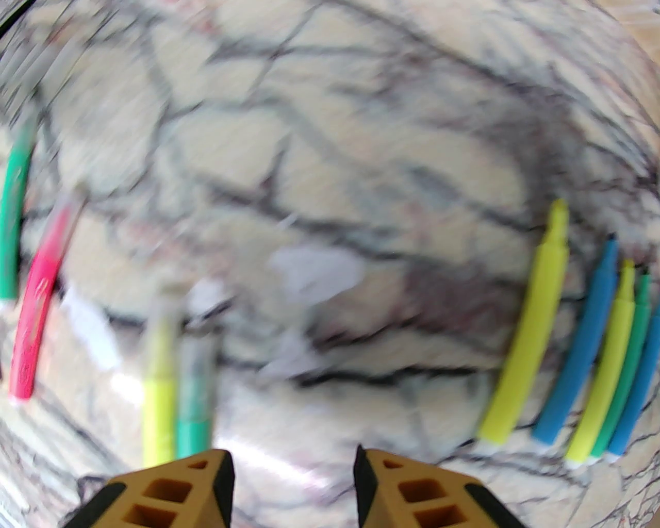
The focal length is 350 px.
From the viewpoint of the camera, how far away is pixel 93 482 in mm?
145

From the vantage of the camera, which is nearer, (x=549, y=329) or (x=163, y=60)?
(x=549, y=329)

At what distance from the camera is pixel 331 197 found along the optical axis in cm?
14.3

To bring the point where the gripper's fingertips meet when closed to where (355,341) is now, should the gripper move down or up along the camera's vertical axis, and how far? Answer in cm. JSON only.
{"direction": "up", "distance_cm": 1.8}

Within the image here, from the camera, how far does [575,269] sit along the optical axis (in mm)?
132

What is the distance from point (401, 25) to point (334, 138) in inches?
3.36

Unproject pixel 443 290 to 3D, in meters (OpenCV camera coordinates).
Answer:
(0.062, 0.010, 0.137)

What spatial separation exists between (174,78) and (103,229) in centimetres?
8.6

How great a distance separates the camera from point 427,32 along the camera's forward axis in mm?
144

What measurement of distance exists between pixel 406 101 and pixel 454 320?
102 millimetres

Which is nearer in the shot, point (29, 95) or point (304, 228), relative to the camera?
point (304, 228)

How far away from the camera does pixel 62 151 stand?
0.16 metres

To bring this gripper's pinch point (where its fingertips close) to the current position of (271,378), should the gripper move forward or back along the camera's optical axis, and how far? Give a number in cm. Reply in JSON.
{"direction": "forward", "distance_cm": 5.1}

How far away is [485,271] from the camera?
0.14 meters

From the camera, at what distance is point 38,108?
6.34 inches

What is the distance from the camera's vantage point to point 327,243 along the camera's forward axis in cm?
14.2

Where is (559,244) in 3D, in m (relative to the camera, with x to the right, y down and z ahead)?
(0.120, -0.010, 0.122)

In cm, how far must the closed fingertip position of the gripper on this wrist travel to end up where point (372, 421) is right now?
5.8

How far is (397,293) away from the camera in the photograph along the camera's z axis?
0.14m

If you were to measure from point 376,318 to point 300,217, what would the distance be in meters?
0.05

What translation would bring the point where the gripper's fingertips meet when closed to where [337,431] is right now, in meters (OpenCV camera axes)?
(0.015, 0.022, 0.047)

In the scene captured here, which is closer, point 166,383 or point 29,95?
point 166,383

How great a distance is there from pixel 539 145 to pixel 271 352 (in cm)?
16.9

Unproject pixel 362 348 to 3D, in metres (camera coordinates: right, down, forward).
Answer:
(0.027, 0.034, 0.139)

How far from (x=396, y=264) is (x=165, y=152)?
0.385 feet
